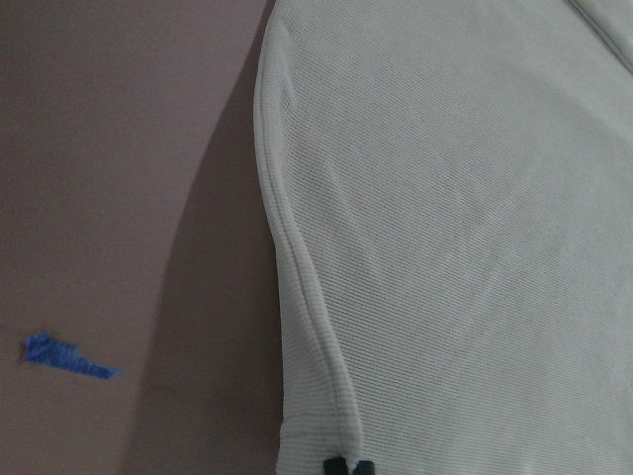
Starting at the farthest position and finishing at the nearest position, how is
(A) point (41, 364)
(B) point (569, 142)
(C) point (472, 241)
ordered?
(B) point (569, 142) → (C) point (472, 241) → (A) point (41, 364)

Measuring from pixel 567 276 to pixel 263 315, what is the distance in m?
0.244

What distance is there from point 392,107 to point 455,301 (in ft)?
0.414

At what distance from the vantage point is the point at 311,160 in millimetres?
246

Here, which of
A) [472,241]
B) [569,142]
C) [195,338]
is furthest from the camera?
[569,142]

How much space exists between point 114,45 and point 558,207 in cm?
31.2

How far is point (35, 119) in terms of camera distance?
0.187m

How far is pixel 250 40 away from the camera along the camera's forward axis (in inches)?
9.25

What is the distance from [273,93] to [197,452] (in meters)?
0.178

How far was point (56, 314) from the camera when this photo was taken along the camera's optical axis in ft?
0.612

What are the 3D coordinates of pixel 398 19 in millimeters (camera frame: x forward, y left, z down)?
(283, -50, -136)

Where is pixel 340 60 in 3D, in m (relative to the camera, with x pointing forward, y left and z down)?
(0.260, -0.013, -0.101)

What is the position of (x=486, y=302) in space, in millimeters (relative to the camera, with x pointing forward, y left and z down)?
(303, -111, 41)

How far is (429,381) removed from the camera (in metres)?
0.276

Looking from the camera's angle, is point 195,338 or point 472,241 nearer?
point 195,338

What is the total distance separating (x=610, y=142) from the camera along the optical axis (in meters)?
0.384

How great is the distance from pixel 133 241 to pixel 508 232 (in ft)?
0.797

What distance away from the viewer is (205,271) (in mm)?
216

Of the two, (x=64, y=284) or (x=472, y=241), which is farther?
(x=472, y=241)

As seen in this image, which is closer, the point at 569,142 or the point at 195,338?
the point at 195,338

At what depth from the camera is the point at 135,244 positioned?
0.664ft

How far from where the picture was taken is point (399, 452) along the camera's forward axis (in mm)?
262

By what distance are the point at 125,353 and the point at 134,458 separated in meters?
0.045
